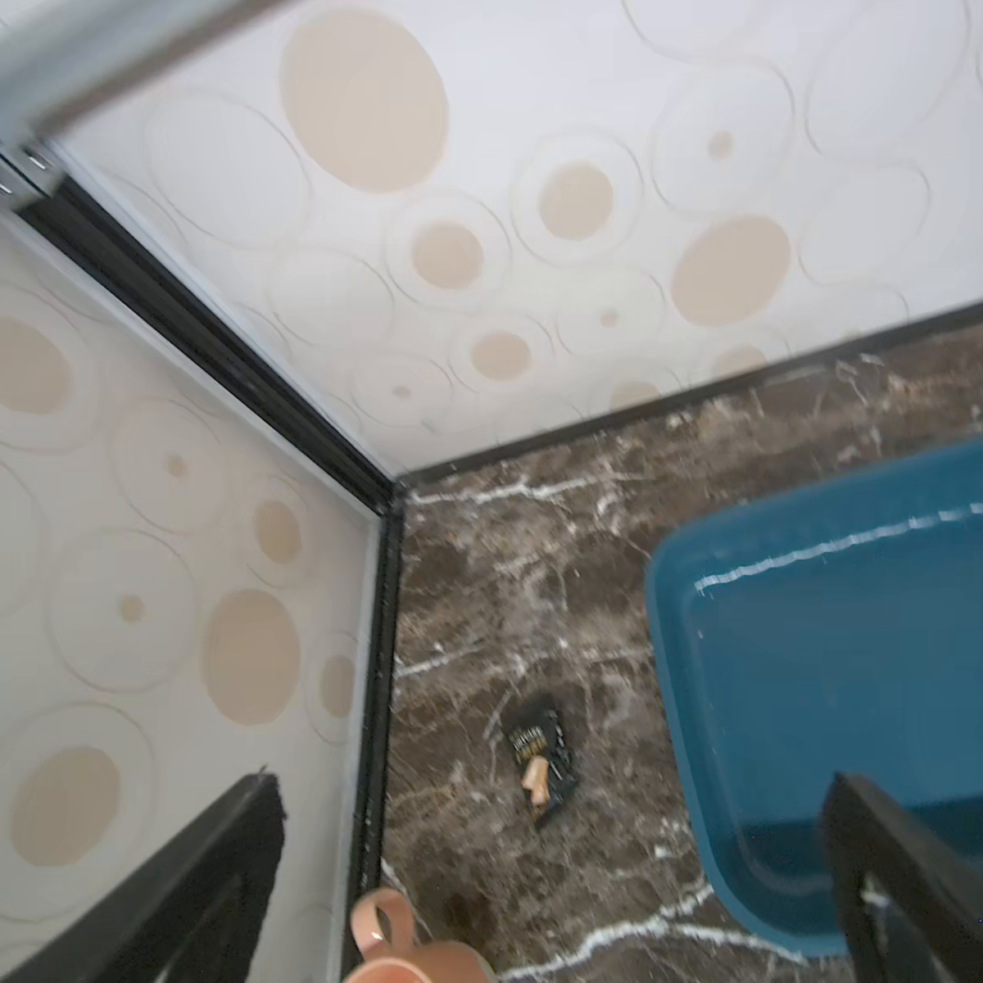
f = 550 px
Question: what sideways move puts the gripper in line with the orange handle (metres)? A rough figure will do.
Answer: left: 0.11

Question: In a straight line, how far is the black snack packet from the fingertips (metres)? A rough figure will do. Just the number.
Answer: 0.36

Question: How deep is the orange handle relative to the fingertips, in the gripper's pointing direction (metres)? A rough figure will do. Just the number.
Answer: 0.13

Question: How much do I need to move up or down, in my own frame, to center the gripper on the orange handle (metres)? A rough figure will do.
Answer: down: 0.30

